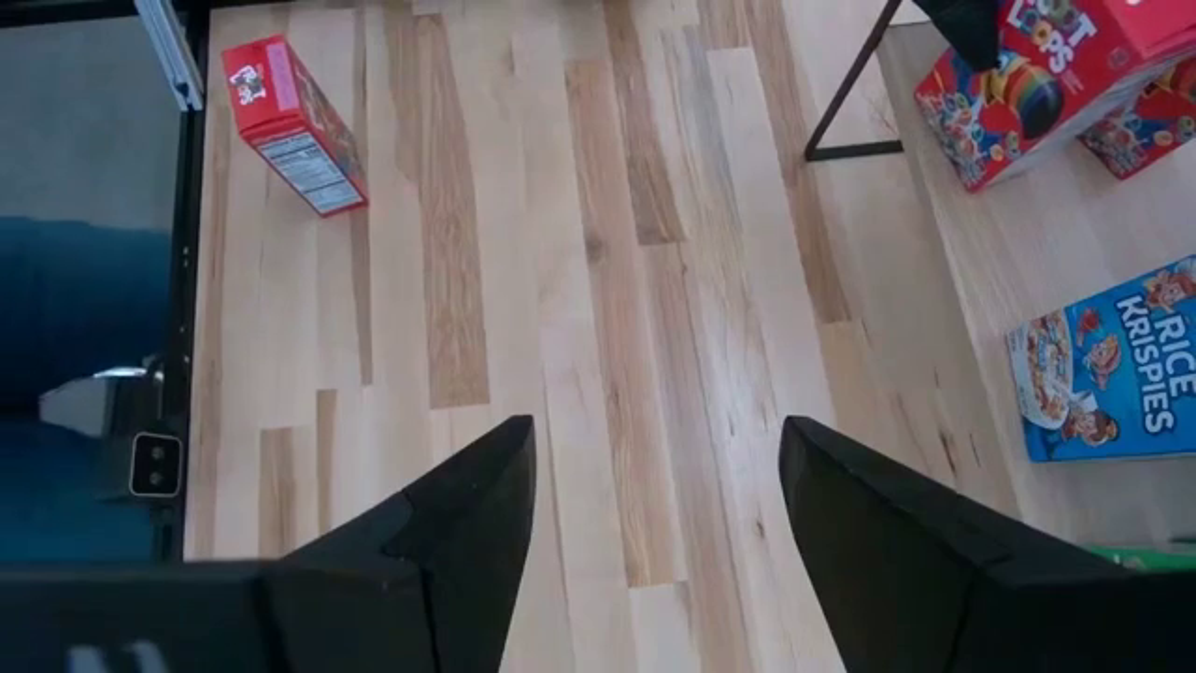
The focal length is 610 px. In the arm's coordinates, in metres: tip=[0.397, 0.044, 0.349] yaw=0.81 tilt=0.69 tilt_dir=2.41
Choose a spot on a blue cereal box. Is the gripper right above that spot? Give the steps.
Blue cereal box: at (1103, 356)
Spot straight below the gripper: (630, 522)
Offset right in the picture ≈ 0.207 m
Offset up in the picture ≈ 0.063 m
Picture right, in the arm's axes = (cos(yaw), sin(yaw)) = (cos(0.81), sin(0.81)) = (0.689, 0.724)
Picture up, in the arm's axes = (-sin(yaw), cos(yaw)) = (-0.724, 0.689)
Move = offset right × picture right + offset up × picture up = 0.207 × (0.689, 0.724) + 0.063 × (-0.724, 0.689) = (0.097, 0.193) m
New position = tip + move = (0.397, 0.044) + (0.097, 0.193) = (0.494, 0.237) m
Distance to move = √(0.097² + 0.193²) = 0.216 m
Lined up (within 0.02 m)? 0.216 ≥ 0.02, so no
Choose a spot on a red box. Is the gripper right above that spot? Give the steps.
Red box: at (1140, 133)
Spot straight below the gripper: (630, 522)
Offset right in the picture ≈ 0.279 m
Offset up in the picture ≈ 0.198 m
Picture right, in the arm's axes = (cos(yaw), sin(yaw)) = (cos(0.81), sin(0.81)) = (0.689, 0.724)
Picture up, in the arm's axes = (-sin(yaw), cos(yaw)) = (-0.724, 0.689)
Move = offset right × picture right + offset up × picture up = 0.279 × (0.689, 0.724) + 0.198 × (-0.724, 0.689) = (0.049, 0.338) m
New position = tip + move = (0.397, 0.044) + (0.049, 0.338) = (0.446, 0.382) m
Distance to move = √(0.049² + 0.338²) = 0.342 m
Lined up (within 0.02 m)? 0.342 ≥ 0.02, so no
